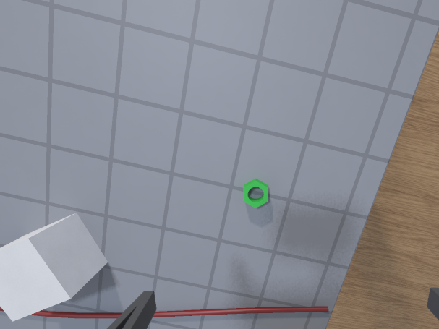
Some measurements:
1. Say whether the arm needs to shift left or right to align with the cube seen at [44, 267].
Left
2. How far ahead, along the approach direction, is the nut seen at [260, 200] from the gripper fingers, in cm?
11.8 centimeters
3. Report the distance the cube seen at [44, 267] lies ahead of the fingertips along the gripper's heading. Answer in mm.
72 millimeters
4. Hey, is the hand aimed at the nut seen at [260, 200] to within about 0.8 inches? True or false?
True
